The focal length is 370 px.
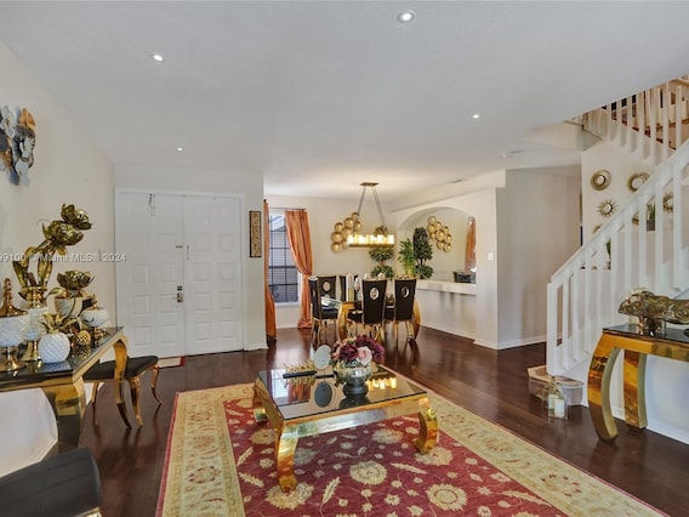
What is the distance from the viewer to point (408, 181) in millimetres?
6113

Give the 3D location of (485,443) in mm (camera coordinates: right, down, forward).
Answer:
(1022, 1333, 2614)

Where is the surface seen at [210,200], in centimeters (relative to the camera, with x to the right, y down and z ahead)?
(-194, -84, 546)

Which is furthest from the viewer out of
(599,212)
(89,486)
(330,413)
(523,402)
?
(599,212)

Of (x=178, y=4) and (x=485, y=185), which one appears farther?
(x=485, y=185)

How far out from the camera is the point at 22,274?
218 cm

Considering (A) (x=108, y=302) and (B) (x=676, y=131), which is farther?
(A) (x=108, y=302)

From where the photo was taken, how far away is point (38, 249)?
7.23 feet

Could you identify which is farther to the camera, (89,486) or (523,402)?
(523,402)

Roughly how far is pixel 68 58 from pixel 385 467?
3.33 m

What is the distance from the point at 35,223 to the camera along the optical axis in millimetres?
2659

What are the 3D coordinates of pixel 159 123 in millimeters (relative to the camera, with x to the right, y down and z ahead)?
(-1729, -1270, 3531)

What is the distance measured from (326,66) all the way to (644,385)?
3421 mm

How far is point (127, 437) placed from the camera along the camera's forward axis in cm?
291

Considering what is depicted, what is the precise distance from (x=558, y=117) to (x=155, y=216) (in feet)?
16.5

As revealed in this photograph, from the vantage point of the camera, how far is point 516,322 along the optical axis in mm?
5567

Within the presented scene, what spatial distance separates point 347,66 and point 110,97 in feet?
6.39

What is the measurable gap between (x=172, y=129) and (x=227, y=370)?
2.81m

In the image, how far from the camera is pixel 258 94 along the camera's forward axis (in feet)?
9.52

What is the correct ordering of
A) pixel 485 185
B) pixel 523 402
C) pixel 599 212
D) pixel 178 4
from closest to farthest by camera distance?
pixel 178 4
pixel 523 402
pixel 599 212
pixel 485 185

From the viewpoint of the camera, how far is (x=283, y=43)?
2.22 m

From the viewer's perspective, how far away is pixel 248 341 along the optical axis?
18.3 ft

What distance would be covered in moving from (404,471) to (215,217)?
171 inches
